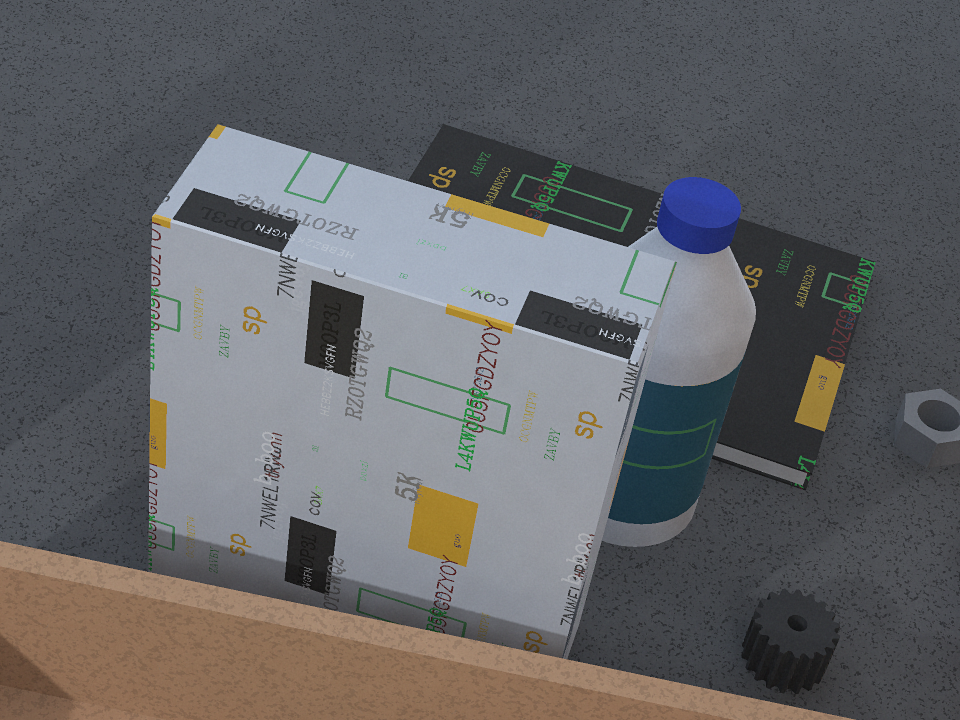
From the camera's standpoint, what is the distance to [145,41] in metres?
1.019

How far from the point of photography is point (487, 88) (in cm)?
102.9

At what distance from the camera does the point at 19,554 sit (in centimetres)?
66.7

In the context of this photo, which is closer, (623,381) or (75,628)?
(623,381)

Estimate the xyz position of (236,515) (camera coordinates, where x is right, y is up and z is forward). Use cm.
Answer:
(-9.1, -5.8, 70.4)

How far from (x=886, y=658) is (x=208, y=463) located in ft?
0.972

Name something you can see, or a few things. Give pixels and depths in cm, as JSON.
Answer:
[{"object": "box", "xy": [387, 394], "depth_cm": 63.7}, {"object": "nut", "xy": [925, 437], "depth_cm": 85.5}]

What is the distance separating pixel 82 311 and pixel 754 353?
313mm

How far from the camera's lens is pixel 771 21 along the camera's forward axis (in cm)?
111.3

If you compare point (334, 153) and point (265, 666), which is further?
point (334, 153)

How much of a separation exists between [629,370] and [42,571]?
224 millimetres

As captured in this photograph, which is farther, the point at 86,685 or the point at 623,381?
the point at 86,685

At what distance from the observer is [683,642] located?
0.773 m

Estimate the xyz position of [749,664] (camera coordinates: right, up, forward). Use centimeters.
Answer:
(10.9, -12.4, 76.5)

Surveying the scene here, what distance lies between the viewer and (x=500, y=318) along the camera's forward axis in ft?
1.972

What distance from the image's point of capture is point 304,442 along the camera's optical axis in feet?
2.184

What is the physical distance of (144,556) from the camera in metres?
0.769

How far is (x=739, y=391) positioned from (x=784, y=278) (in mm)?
88
